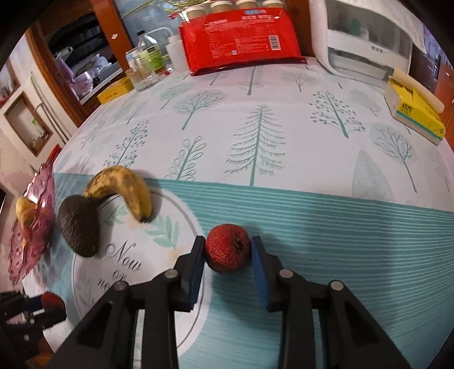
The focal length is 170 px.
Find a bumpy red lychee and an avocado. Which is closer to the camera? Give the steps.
Bumpy red lychee: pixel (227, 245), depth: about 10.5 cm
Avocado: pixel (84, 231), depth: about 13.8 cm
Compare the depths: 10.5 < 13.8
Answer: bumpy red lychee
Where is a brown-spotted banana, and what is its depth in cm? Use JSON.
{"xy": [119, 180], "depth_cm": 16.6}
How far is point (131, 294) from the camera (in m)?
0.065
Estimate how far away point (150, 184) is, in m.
0.190
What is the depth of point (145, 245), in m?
0.151
